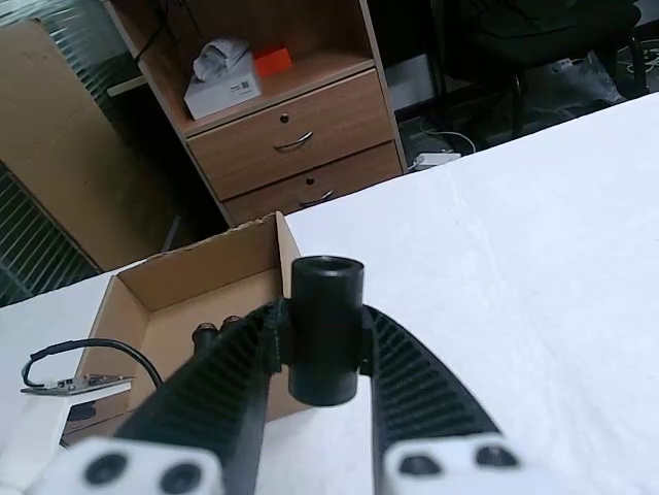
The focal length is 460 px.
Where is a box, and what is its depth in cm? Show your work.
Pixel: (207, 97)
Edges: (186, 100), (256, 72)
Apparent size = √((256 − 186)² + (100 − 72)²) = 75 px
Actual size ≈ 15.6 cm
Depth = focal length × actual size / apparent size = 460 × 15.6 / 75 = 95.7 cm
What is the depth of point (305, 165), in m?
1.011
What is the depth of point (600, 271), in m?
0.274
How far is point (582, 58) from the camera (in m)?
1.340
